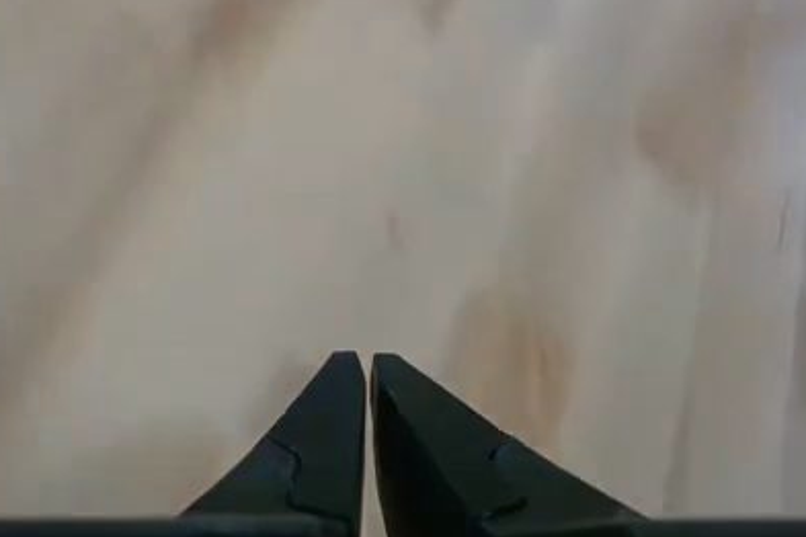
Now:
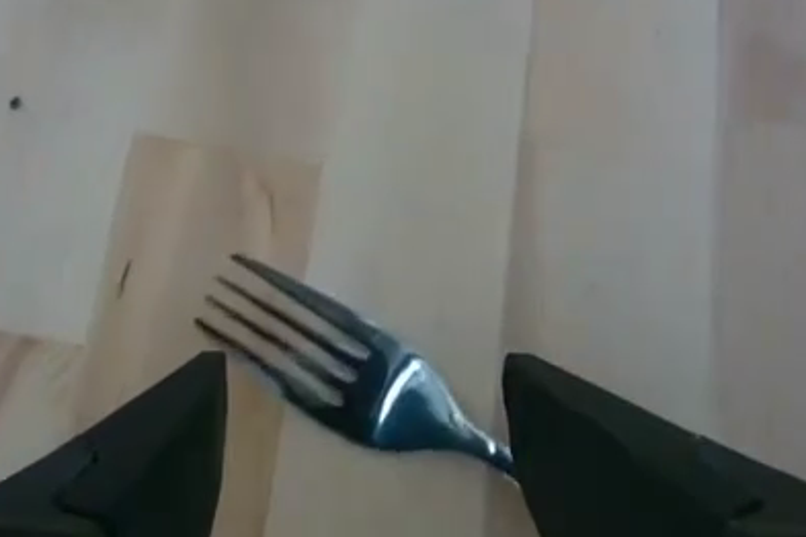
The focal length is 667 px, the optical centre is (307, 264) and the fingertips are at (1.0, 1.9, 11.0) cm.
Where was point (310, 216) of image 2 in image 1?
[565, 390]
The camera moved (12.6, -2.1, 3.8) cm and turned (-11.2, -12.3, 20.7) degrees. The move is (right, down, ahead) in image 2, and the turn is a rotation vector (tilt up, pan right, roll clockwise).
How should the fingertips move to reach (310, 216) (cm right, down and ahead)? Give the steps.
Match in image 1: (565, 390)
Lens distortion: small
Without the rotation = (565, 390) rotated by (11.2, 12.3, -20.7) degrees = (751, 129)
Shift in x = 751 - 310 = 441 px
Pixels from centre = 751 - 307 = 444 px
Depth = (focal length * move right - pixels from centre * move ahead) / shift = (667 * 12.6 - 444 * 3.8) / 441 = (8404.2 - 1687.2) / 441 = 6717 / 441 = 15.2 cm
Right of the camera = (x - centre x) * depth / focal length = (310 - 307) * 15.2 / 667 = 0.1 cm
Down from the camera = (y - centre y) * depth / focal length = (216 - 264) * 15.2 / 667 = -1.1 cm
Offset = (right, down, depth) - fingertips = (0.1, -1.1, 15.2) - (1.0, 1.9, 11.0) = (-0.9, -3.0, 4.2) cm
Would the fingertips close on that exact spot? no
